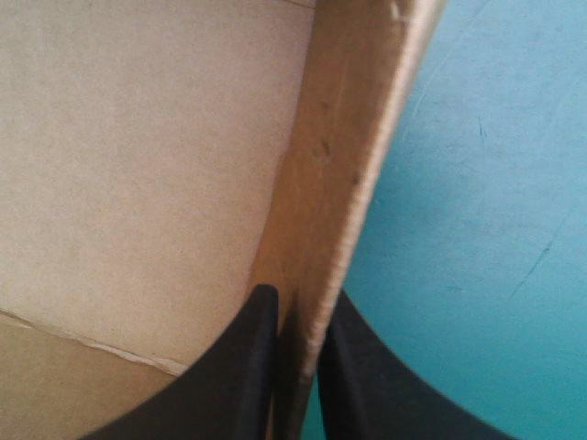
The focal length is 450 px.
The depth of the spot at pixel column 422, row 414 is 0.066 metres.
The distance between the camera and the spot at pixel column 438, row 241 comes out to 0.182 metres.
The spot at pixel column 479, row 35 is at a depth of 0.163 metres.
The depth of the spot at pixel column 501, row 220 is 0.177 metres.
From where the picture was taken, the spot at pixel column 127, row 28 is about 0.170 metres away.
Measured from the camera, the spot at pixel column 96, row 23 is 0.171 metres away.
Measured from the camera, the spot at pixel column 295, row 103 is 0.168 metres away.
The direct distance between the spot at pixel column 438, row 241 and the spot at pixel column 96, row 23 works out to 0.156 metres.
